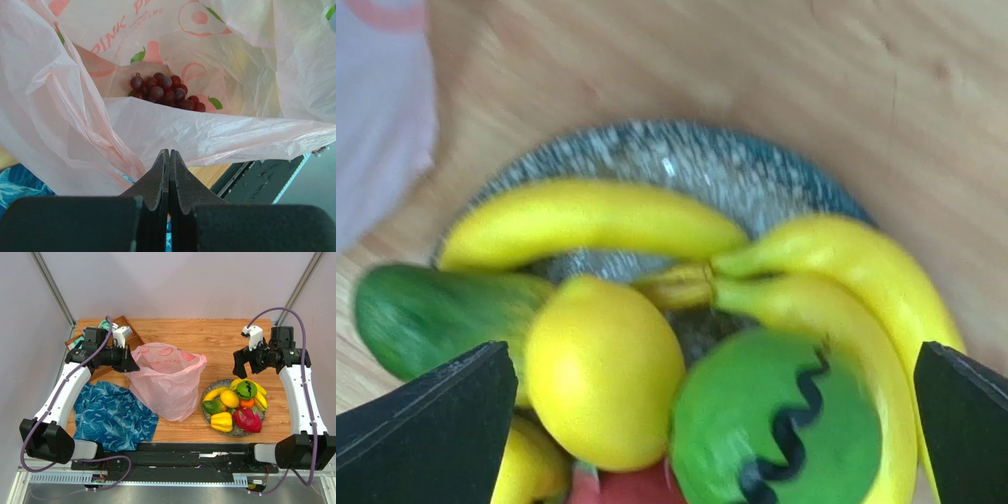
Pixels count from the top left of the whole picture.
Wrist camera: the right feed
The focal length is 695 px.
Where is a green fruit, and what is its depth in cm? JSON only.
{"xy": [763, 443], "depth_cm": 23.0}
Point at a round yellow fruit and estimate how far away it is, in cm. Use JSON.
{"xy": [603, 370], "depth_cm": 27.2}
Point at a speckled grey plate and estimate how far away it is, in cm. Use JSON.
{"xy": [681, 152], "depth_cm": 34.8}
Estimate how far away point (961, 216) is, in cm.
36.1
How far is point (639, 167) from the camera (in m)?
0.35
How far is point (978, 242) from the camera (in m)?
0.36
